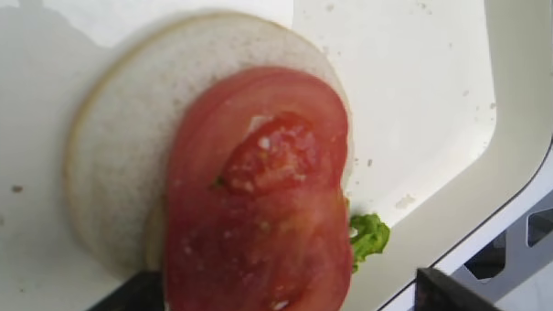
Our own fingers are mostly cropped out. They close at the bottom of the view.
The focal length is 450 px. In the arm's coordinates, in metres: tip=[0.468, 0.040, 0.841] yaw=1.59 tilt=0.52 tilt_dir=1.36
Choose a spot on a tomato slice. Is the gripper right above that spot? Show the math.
Tomato slice: at (259, 260)
Spot straight below the gripper: (253, 258)
Offset right in the image ~ 0.001 m
Offset up in the image ~ -0.001 m
Image right, in the arm's axes = (cos(yaw), sin(yaw)) = (cos(1.59), sin(1.59)) = (-0.019, 1.000)
Image up, in the arm's axes = (-sin(yaw), cos(yaw)) = (-1.000, -0.019)
Move = offset right * image right + offset up * image up = 0.001 * (-0.019, 1.000) + (-0.001) * (-1.000, -0.019) = (0.001, 0.001) m
New position = tip + move = (0.468, 0.040) + (0.001, 0.001) = (0.469, 0.041) m
Length of the move = sqrt(0.001**2 + 0.001**2) = 0.001 m
Lined up (within 0.02 m)? 0.001 < 0.02, so yes
